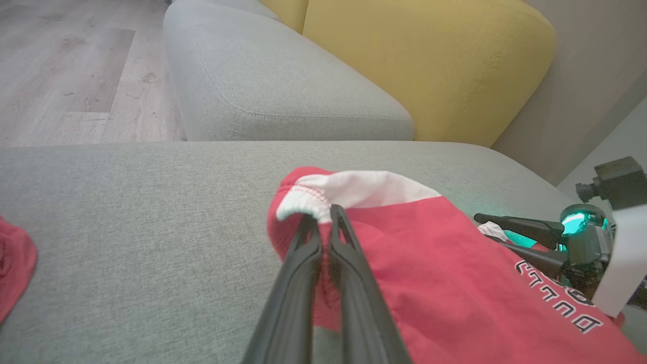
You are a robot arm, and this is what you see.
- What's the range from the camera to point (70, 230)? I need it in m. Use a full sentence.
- Point (70, 230) sits 0.155 m from the camera.
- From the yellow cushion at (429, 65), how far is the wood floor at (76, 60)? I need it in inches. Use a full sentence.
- Between the yellow cushion at (429, 65) and the wood floor at (76, 60), the distance is 60.6 in.
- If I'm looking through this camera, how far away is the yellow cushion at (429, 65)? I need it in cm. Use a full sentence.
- The yellow cushion at (429, 65) appears at a camera distance of 71.5 cm.
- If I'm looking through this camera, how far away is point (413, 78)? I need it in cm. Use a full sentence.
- Along the camera's viewing axis, point (413, 78) is 76.5 cm out.
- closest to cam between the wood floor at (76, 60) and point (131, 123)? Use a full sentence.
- Of the wood floor at (76, 60) and point (131, 123), the shallower in depth is point (131, 123).
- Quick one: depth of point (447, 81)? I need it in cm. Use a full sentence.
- From the lens, point (447, 81) is about 67.5 cm away.
